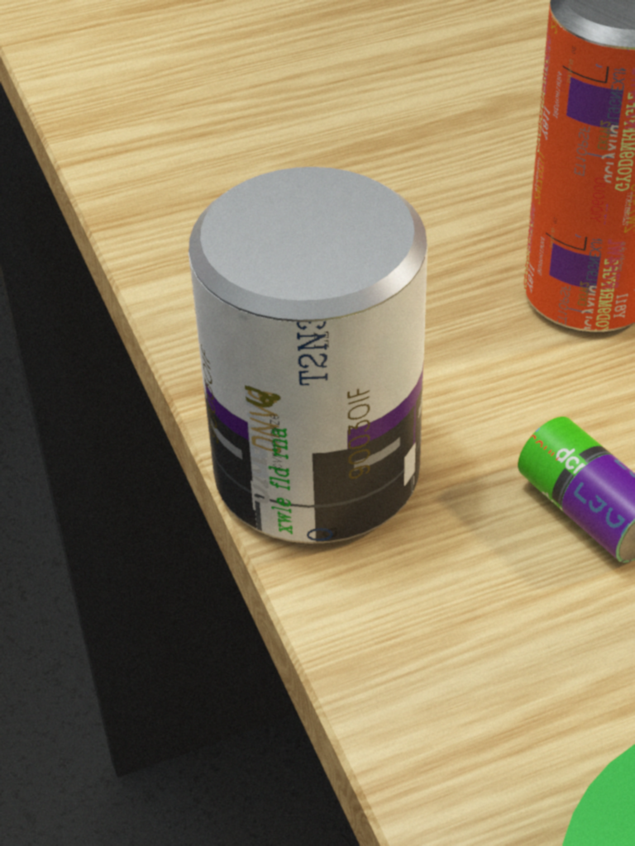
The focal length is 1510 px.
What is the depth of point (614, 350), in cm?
58.3
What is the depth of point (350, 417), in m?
0.47
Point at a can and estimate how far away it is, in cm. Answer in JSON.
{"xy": [312, 350], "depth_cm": 45.0}
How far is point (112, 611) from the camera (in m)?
1.27
